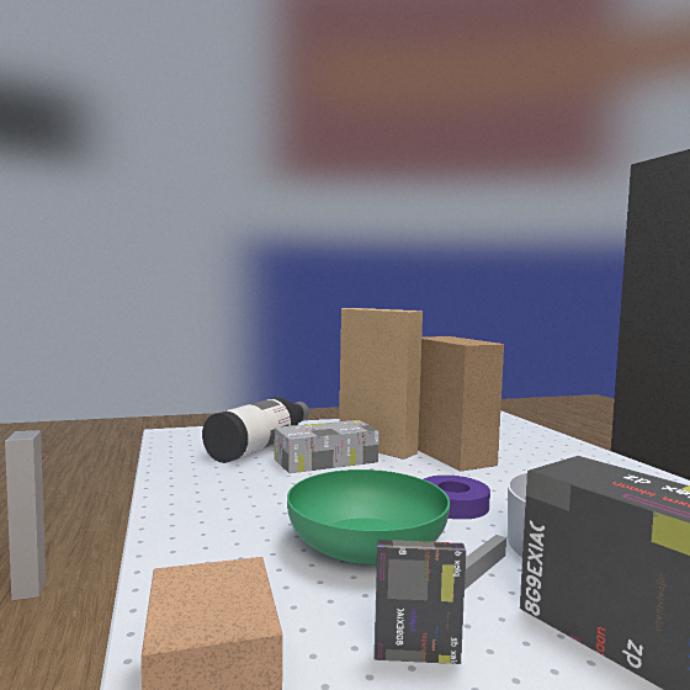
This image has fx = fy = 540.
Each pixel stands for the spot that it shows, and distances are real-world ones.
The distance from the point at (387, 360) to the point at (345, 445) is 4.9 inches.
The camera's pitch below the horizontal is 6 degrees.
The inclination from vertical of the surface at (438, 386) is 0 degrees.
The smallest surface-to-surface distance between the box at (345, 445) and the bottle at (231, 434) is 0.7 inches.
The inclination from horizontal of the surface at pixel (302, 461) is 90 degrees.
